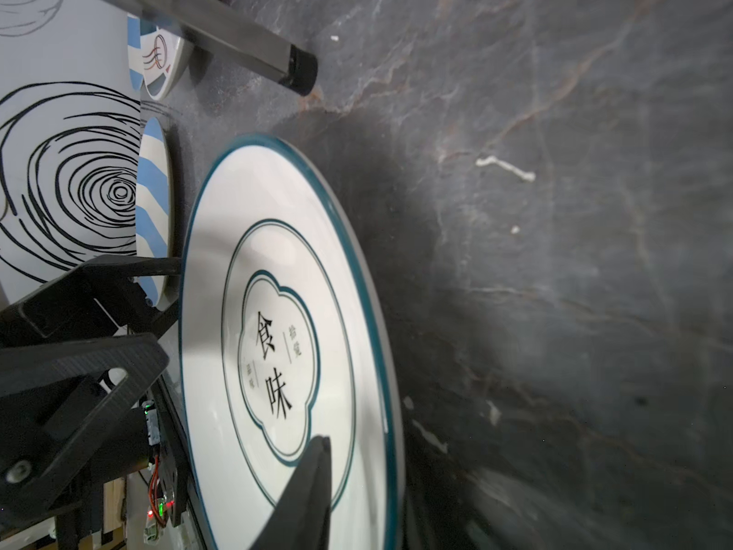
Could you estimate how far the point at x=396, y=219 is from the camera, in cm? 10.1 cm
distance camera the point at x=531, y=426
Measure in cm. 7.3 cm
How far is the point at x=510, y=312 away from the point at x=281, y=277, in cm? 9.7 cm
